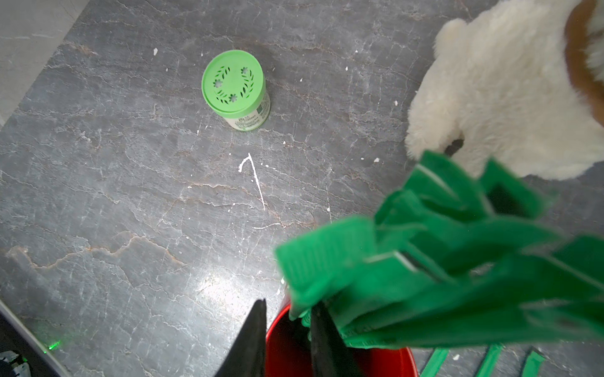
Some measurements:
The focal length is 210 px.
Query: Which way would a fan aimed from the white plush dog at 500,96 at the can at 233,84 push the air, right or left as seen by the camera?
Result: left
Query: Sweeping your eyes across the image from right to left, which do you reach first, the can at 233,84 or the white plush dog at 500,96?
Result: the white plush dog
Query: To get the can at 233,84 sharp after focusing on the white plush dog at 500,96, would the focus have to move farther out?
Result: yes
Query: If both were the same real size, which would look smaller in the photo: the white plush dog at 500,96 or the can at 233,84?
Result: the can
